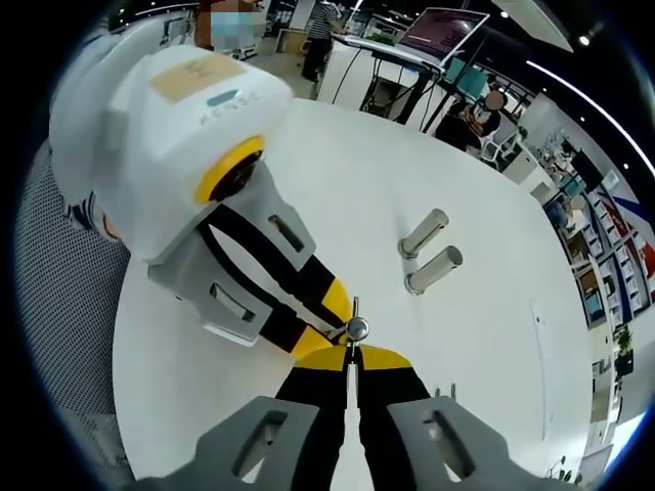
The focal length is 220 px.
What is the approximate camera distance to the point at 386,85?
5.742ft

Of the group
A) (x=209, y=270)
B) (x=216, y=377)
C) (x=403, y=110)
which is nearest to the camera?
(x=209, y=270)

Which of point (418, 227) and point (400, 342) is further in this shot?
point (418, 227)

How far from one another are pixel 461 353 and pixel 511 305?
0.149m

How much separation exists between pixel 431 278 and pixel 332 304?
10.3cm

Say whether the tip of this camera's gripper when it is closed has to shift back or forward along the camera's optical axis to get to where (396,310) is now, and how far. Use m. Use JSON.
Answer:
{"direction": "forward", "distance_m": 0.070}

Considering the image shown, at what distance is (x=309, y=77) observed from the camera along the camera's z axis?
2.393 m

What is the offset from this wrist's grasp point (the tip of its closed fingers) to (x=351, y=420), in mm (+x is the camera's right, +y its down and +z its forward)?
(4, 73, 6)

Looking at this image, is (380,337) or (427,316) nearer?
(380,337)

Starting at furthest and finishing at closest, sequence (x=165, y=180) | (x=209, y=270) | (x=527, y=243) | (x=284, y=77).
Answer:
1. (x=284, y=77)
2. (x=527, y=243)
3. (x=209, y=270)
4. (x=165, y=180)

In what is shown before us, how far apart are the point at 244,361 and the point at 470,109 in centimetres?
244.9

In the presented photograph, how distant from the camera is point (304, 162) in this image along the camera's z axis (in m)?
0.265

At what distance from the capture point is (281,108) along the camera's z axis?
0.048 metres

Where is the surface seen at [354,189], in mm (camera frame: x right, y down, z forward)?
(17, -75, 264)

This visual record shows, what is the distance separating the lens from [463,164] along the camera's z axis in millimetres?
448

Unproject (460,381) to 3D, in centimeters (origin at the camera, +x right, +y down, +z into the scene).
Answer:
(12.4, 13.7, 17.1)

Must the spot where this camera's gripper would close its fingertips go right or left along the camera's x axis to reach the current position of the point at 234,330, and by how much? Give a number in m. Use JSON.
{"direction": "left", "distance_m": 0.056}

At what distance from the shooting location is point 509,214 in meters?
0.410

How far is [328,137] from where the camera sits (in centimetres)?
31.3

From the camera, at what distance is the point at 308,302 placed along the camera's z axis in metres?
0.127

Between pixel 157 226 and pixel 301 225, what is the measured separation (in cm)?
8.8

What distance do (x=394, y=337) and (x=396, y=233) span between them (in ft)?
0.389

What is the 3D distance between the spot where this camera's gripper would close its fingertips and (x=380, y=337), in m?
0.061

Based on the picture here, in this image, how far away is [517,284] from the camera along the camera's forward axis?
282mm

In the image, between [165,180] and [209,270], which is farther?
[209,270]

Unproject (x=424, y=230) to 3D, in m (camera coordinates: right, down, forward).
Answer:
(0.081, -0.019, 0.200)

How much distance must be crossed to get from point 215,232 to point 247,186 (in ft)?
0.345
